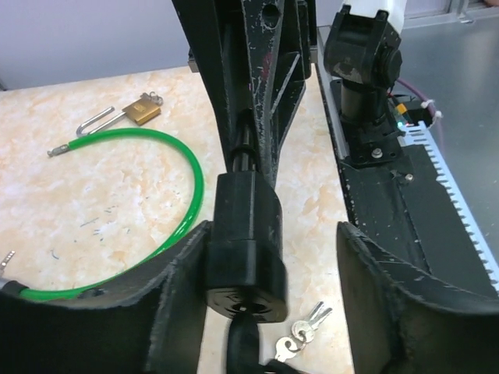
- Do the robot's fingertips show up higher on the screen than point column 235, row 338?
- Yes.
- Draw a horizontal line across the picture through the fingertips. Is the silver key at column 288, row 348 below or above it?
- The silver key at column 288, row 348 appears below the fingertips in the picture.
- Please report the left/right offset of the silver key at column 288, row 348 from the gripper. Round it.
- Best guess: 0.01 metres right.
